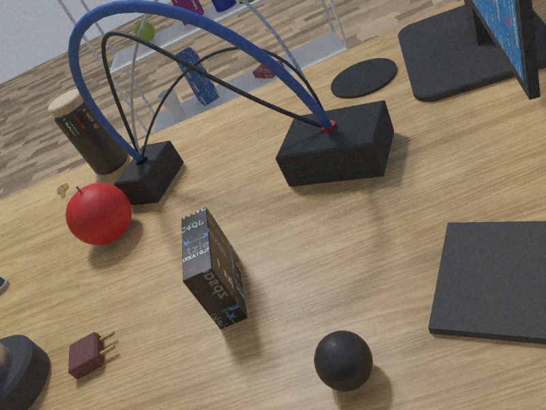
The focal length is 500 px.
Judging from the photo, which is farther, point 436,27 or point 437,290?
point 436,27

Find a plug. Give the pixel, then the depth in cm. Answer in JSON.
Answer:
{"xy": [88, 354], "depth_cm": 49.1}

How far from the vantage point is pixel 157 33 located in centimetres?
180.7

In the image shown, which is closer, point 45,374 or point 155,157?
point 45,374

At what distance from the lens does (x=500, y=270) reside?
15.23 inches

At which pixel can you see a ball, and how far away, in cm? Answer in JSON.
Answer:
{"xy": [343, 361], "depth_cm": 34.7}

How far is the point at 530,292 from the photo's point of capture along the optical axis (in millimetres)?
364

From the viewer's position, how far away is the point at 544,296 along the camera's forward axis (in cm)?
35.7

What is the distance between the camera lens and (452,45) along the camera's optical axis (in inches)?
25.99

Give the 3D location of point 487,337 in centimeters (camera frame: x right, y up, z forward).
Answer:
(15.3, -9.5, 35.8)

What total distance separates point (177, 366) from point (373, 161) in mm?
280

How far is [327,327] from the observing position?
42.2cm

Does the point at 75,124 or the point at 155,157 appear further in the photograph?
the point at 75,124

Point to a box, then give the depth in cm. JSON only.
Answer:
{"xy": [212, 268], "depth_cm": 42.3}

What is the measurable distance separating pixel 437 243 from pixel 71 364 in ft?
1.203

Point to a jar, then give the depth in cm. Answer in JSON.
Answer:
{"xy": [87, 133], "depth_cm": 76.5}

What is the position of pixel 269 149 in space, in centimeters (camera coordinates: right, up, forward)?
(-0.4, 7.3, 67.0)

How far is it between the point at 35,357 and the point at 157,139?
428 mm

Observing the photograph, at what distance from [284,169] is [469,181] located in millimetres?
197

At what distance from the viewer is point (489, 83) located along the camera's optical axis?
57.8 centimetres

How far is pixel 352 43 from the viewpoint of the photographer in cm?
246.2
